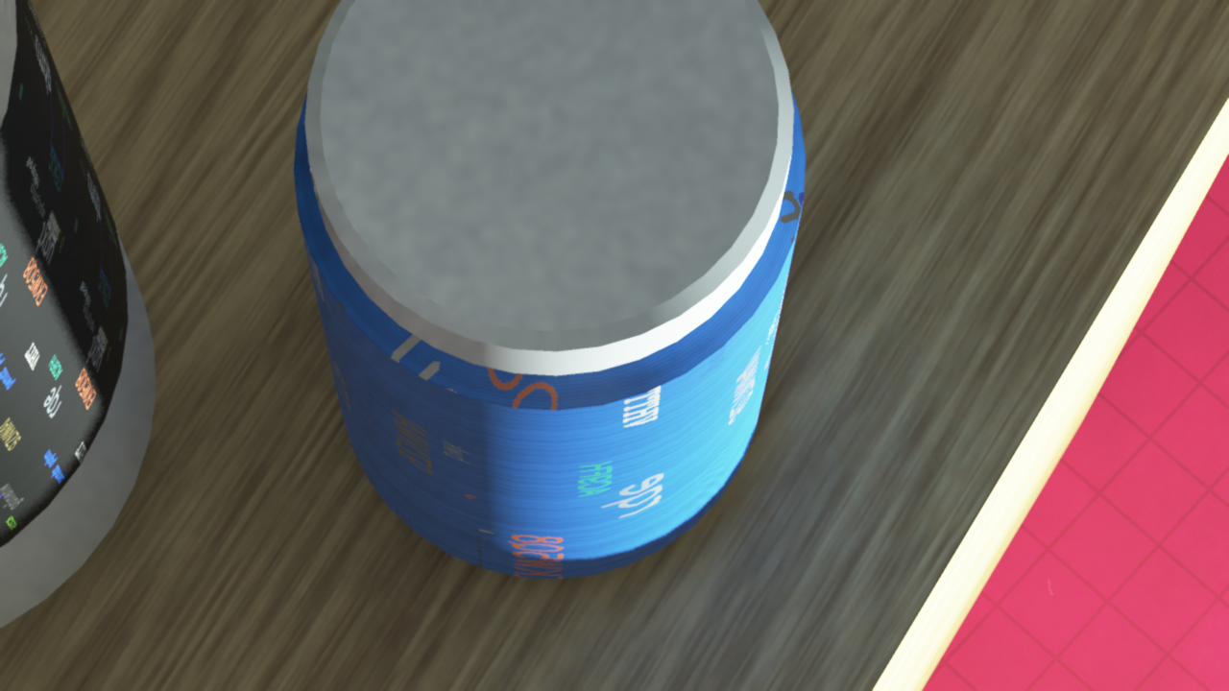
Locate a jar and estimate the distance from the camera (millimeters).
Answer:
[549,262], 451 millimeters

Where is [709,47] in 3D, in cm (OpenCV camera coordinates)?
(1.2, -3.8, 45.9)

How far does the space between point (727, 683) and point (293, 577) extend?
2.75 inches

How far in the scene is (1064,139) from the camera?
0.591 meters

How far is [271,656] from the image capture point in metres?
0.565

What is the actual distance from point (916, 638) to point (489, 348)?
21.6 centimetres

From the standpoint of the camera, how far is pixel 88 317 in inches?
19.79

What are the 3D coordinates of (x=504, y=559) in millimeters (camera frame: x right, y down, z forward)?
(-17, 33, 554)

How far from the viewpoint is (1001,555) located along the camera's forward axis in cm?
112.3

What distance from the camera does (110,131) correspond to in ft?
1.930

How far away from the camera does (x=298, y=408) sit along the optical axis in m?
0.576

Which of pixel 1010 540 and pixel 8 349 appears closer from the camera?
pixel 8 349

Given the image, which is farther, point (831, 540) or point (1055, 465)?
point (1055, 465)

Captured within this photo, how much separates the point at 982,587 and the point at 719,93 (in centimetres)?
68.5

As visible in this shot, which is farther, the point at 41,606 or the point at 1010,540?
the point at 1010,540

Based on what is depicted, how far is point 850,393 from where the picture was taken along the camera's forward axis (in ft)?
1.897

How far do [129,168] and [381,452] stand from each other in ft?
0.277

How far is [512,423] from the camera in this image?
474 mm
